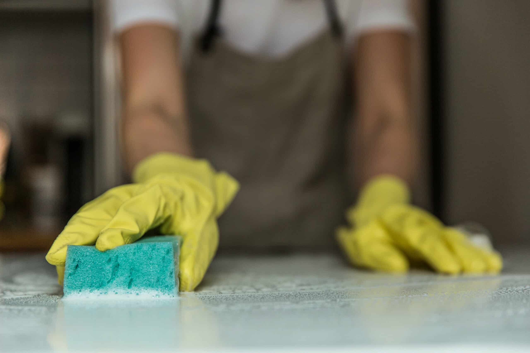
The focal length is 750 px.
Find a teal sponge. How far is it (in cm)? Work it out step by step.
Pixel: (124, 269)
Opposite edges: (65, 275), (177, 264)
Size in the image = √((177 − 65)² + (275 − 264)²) = 113 px
Real size ≈ 8.6 cm
Depth = focal length × real size / size in the image = 750 × 8.6 / 113 = 57.1 cm
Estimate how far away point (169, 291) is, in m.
0.584
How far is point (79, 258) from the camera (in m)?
0.572
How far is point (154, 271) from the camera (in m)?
0.576
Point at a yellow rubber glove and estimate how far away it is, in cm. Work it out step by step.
Pixel: (155, 207)
Opposite edges: (56, 239), (235, 193)
Size in the image = √((235 − 56)² + (239 − 193)²) = 185 px
Real size ≈ 16.3 cm
Depth = focal length × real size / size in the image = 750 × 16.3 / 185 = 66.1 cm
